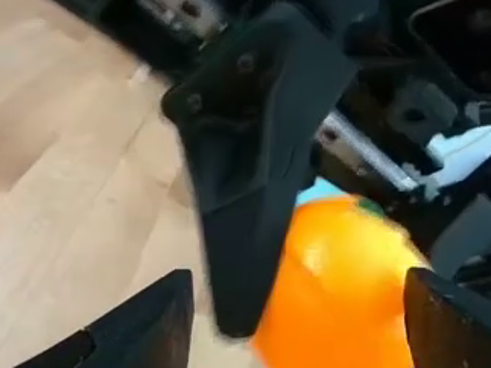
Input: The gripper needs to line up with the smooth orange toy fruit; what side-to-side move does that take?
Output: 1.1 centimeters right
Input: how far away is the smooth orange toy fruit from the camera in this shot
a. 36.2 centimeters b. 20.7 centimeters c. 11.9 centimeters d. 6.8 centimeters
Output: c
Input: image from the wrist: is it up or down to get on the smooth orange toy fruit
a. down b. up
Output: a
